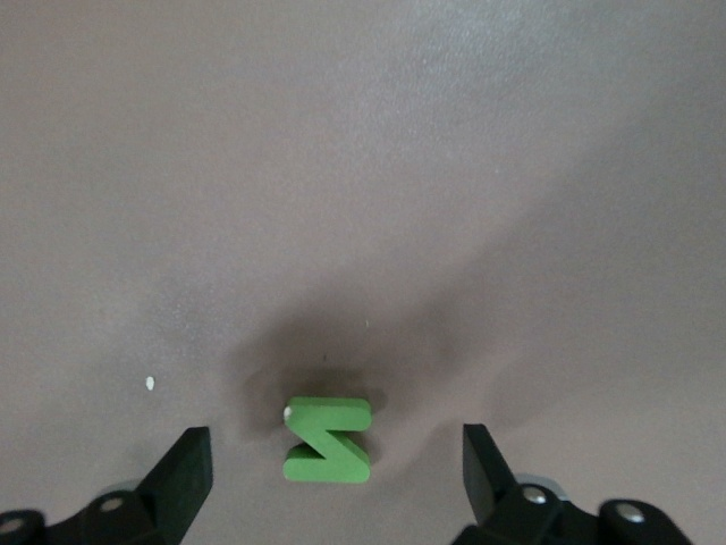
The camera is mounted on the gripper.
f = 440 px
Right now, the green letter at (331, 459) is 0.9 centimetres from the gripper tips.
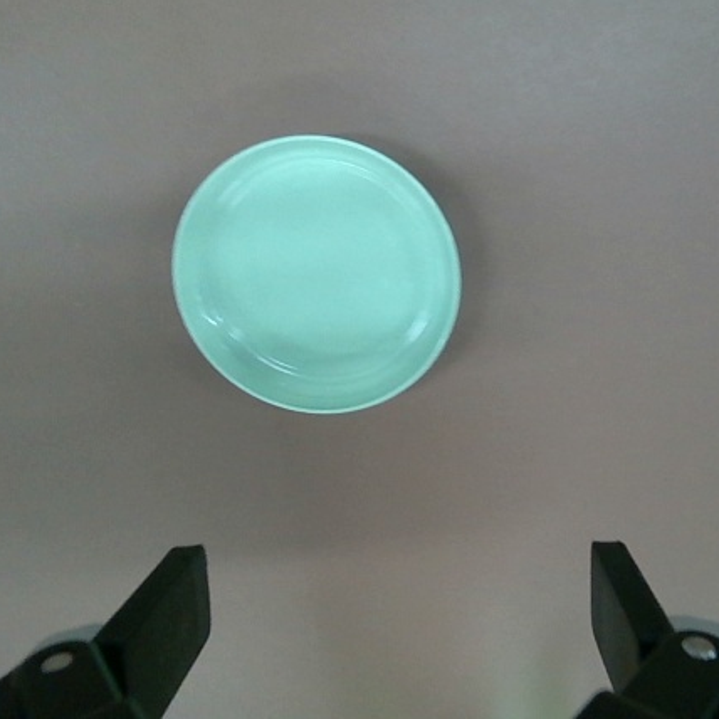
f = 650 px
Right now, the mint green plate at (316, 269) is 33.1 centimetres from the gripper tips.
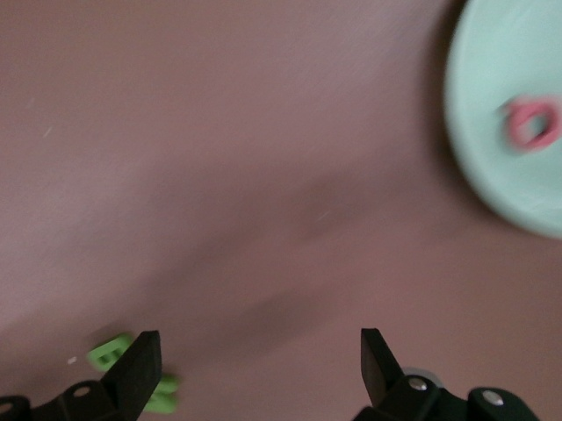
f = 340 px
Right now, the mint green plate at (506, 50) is 22.0 centimetres from the gripper tips.
